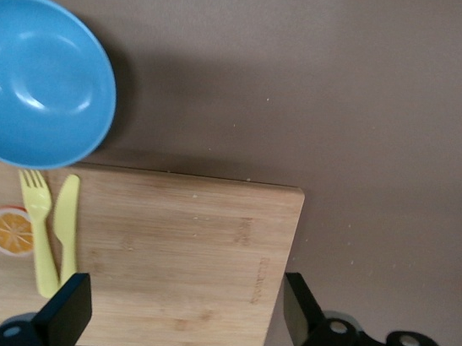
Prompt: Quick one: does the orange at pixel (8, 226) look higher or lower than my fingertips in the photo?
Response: The orange at pixel (8, 226) is higher in the photo.

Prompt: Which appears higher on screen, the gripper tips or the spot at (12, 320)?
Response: The gripper tips are higher in the picture.

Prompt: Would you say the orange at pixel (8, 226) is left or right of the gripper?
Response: Left for the orange at pixel (8, 226).

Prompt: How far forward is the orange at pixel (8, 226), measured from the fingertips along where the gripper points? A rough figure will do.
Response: That'd be 16 cm.

